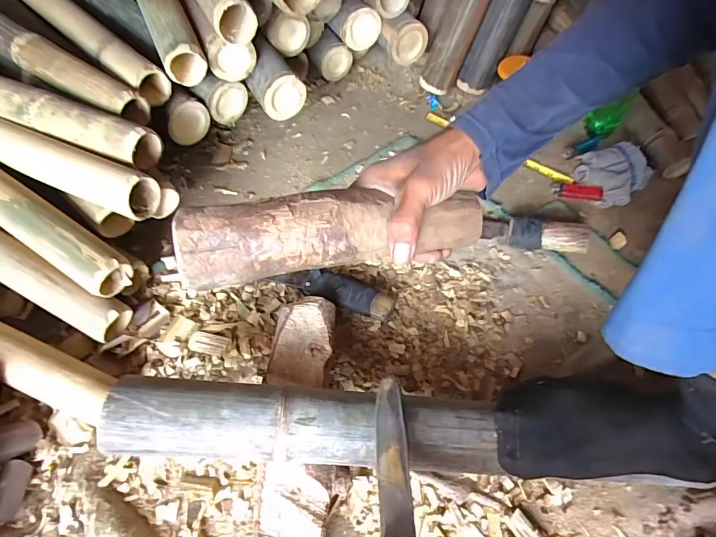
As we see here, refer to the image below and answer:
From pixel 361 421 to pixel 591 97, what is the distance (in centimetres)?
35.0

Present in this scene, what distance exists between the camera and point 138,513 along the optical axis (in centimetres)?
45.3

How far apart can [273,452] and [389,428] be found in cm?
11.3

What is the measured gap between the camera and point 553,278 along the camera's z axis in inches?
24.74

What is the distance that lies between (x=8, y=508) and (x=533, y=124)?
645mm

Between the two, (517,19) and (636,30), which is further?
(517,19)

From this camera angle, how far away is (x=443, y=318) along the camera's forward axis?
588 mm

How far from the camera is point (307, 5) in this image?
0.537 metres

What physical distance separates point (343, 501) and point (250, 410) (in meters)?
0.163

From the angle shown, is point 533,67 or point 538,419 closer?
point 533,67

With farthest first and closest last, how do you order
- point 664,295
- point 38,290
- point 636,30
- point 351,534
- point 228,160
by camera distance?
point 228,160 > point 38,290 > point 351,534 > point 636,30 > point 664,295

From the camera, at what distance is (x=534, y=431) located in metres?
0.406

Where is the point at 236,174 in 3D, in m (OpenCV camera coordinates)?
(-0.214, -0.167, 0.744)

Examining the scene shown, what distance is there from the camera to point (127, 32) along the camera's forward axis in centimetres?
74.4

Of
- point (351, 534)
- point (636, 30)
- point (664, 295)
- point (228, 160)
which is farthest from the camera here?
point (228, 160)

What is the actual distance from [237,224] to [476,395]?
368 millimetres

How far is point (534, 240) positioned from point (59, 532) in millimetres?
680

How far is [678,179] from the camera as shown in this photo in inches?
28.75

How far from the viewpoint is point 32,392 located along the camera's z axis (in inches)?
18.76

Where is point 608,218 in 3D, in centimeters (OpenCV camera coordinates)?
(41.0, -8.1, 69.7)

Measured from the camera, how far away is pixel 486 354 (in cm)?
56.4

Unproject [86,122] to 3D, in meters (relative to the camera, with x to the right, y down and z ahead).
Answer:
(-0.342, -0.184, 0.528)
